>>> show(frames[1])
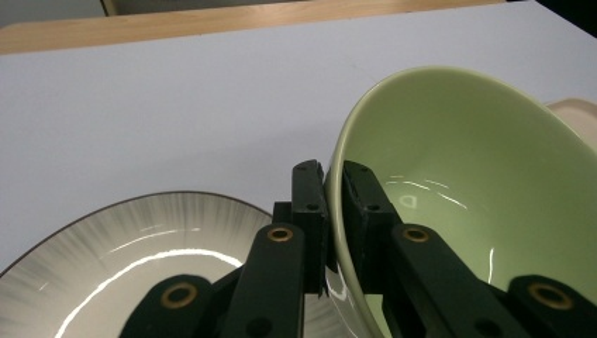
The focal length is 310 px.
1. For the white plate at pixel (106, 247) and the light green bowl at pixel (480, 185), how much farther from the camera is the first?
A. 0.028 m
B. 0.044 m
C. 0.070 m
B
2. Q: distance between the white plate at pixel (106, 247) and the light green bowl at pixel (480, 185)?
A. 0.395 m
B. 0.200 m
B
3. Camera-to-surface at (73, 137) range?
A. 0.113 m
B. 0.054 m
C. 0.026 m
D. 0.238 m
D
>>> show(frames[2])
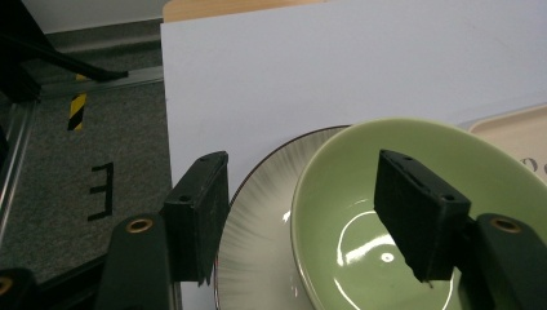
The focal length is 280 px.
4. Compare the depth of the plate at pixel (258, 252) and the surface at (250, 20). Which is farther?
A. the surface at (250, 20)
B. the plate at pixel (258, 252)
A
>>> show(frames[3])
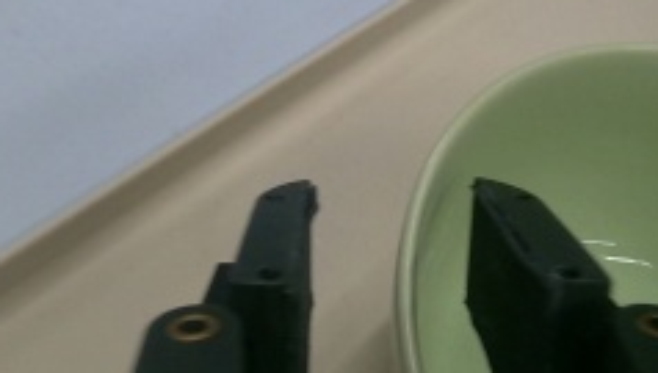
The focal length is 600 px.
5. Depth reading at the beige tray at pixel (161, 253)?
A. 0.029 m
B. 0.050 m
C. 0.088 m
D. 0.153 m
D
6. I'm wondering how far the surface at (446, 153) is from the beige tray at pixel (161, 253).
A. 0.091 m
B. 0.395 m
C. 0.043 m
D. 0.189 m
A
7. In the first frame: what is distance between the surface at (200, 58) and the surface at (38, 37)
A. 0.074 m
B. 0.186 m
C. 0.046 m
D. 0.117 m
B
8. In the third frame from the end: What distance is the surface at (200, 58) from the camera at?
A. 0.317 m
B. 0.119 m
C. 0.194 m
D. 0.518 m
A
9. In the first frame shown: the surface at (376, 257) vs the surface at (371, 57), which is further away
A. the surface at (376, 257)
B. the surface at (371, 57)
B
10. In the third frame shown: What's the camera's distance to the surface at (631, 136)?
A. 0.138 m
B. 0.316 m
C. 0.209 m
A
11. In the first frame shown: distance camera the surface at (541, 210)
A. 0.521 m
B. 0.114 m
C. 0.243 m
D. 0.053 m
B
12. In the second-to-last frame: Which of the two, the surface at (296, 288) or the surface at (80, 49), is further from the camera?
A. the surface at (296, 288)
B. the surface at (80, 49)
B
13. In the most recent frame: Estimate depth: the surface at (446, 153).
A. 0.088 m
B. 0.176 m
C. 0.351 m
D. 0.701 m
A
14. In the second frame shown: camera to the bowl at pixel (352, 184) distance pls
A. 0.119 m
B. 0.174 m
B
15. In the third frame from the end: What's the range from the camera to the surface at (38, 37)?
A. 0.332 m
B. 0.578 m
A
